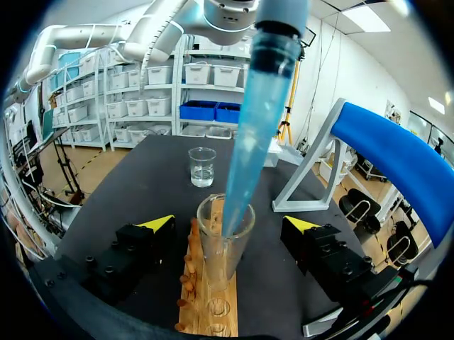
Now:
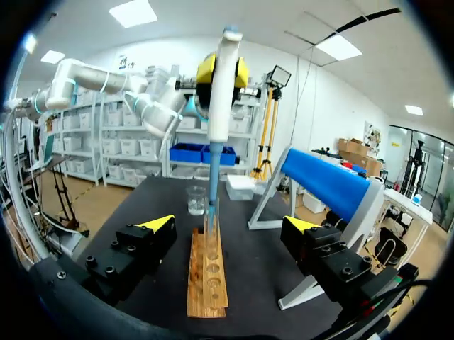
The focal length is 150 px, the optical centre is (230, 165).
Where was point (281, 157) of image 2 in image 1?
[332, 114]
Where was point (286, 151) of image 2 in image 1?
[339, 107]
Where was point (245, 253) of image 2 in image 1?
[268, 252]
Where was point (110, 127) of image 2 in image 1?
[115, 90]
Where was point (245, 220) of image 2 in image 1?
[269, 198]
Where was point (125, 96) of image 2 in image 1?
[117, 47]
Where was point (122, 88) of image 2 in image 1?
[112, 39]
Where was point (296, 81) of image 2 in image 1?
[319, 44]
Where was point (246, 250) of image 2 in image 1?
[270, 246]
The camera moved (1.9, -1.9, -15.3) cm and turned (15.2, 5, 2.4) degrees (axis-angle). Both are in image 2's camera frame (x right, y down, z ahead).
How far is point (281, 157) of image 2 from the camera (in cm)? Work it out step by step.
Same point in image 1: (332, 114)
Lens distortion: too large to triangulate
Depth by eye ≈ 40.1 cm
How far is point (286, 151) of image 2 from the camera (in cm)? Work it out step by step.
Same point in image 1: (339, 107)
Lens distortion: too large to triangulate
Depth by eye ≈ 39.0 cm
